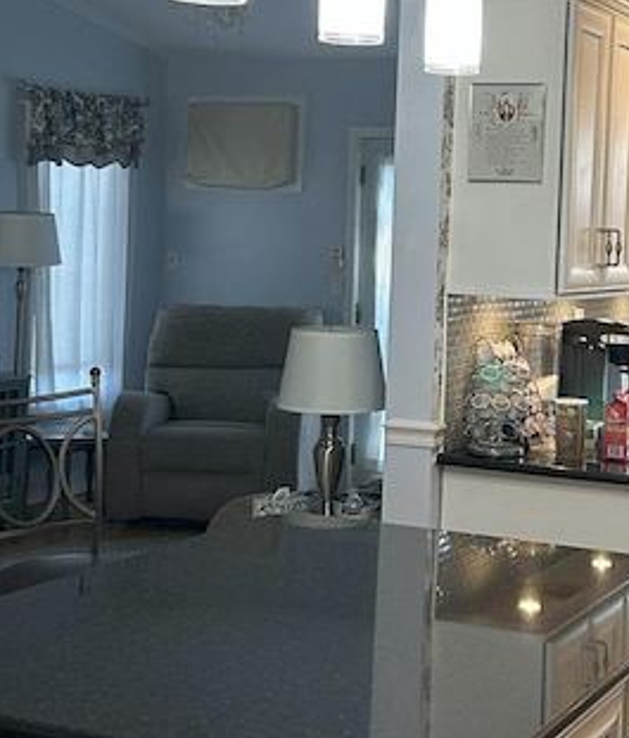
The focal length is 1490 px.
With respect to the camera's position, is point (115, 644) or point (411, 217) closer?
point (115, 644)

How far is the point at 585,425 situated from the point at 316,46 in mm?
1352

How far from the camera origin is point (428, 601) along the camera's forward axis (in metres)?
2.35

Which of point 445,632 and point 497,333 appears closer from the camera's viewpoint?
point 445,632

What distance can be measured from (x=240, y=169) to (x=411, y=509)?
3.39ft

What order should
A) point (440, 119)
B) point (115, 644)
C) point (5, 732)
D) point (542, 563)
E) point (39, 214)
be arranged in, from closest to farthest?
point (5, 732) < point (115, 644) < point (542, 563) < point (39, 214) < point (440, 119)

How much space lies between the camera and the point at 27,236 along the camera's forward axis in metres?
3.06

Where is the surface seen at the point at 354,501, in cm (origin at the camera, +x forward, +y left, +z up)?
(427, -12, -38)

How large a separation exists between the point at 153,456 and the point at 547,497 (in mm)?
1100

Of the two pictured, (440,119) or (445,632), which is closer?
(445,632)

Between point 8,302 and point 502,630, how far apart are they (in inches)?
52.2

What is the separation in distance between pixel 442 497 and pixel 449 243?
0.70 meters

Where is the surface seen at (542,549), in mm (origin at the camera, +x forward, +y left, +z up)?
(2743, -422, -334)

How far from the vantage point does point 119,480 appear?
3452mm

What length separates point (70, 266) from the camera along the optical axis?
10.7ft

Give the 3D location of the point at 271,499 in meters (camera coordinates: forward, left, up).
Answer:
(4.06, 0.11, -0.35)

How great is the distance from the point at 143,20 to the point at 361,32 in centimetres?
127

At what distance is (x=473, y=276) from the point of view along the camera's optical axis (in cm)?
401

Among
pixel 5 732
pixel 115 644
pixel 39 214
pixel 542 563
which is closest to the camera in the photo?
pixel 5 732

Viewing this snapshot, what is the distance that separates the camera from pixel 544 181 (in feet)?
12.9

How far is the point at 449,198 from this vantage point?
4037mm

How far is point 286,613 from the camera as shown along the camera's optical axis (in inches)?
89.0

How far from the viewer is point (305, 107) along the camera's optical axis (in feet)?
13.6
